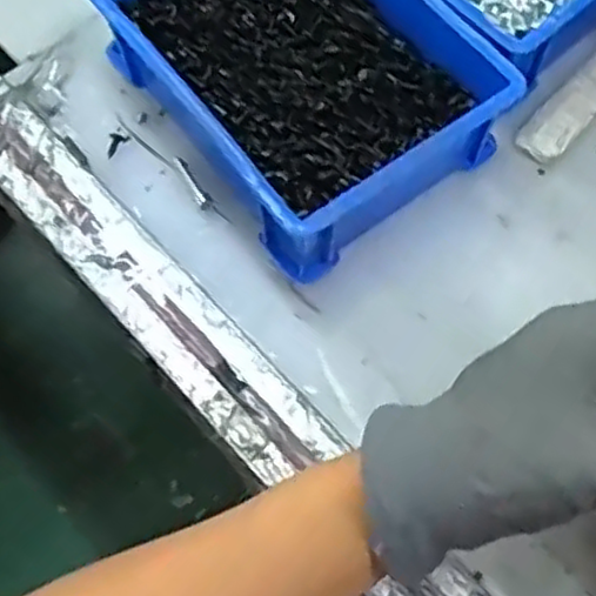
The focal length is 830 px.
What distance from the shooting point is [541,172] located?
1.488 feet

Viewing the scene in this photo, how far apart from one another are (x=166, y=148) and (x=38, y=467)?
88.8 centimetres

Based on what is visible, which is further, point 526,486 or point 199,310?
point 199,310

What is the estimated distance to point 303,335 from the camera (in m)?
0.423

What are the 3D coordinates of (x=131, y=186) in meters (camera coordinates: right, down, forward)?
(-0.089, -0.060, 0.456)

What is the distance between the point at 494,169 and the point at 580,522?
0.624 feet

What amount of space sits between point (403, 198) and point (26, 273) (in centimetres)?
95.3

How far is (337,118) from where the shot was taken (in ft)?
1.457

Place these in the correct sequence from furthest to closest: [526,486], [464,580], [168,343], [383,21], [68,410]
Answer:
1. [68,410]
2. [383,21]
3. [168,343]
4. [464,580]
5. [526,486]

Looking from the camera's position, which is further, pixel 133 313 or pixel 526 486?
pixel 133 313

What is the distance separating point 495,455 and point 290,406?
0.535 feet

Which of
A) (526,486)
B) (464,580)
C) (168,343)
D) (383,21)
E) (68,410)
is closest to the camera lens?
(526,486)

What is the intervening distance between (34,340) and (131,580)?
100.8 cm

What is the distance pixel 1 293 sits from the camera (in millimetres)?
1268

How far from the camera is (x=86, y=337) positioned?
1.263m

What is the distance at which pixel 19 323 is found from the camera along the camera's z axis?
126.7 cm

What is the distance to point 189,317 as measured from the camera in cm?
42.6

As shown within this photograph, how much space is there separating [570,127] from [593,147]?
18 mm

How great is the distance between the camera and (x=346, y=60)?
458 millimetres

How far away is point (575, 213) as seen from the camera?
0.445 meters

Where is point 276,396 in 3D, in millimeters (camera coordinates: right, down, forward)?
(-9, 46, 404)

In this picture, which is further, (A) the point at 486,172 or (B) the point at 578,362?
(A) the point at 486,172

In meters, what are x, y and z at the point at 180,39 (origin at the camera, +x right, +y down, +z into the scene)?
(-0.064, -0.140, 0.451)
